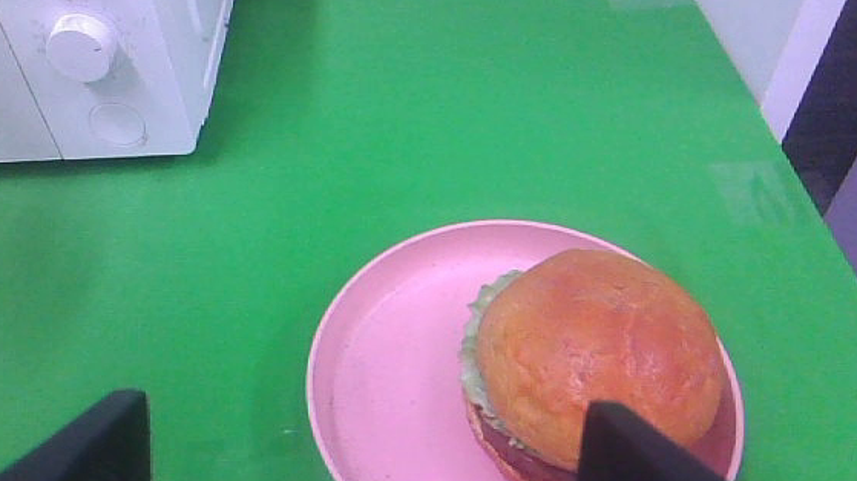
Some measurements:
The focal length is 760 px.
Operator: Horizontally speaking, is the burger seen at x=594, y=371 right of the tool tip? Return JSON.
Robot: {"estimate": true}
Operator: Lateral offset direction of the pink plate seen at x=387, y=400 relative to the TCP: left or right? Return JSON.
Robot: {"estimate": "right"}
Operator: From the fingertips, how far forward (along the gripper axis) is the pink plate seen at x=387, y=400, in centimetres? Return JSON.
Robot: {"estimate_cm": 24.5}
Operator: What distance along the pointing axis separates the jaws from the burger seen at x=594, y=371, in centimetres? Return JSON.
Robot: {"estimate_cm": 16.6}
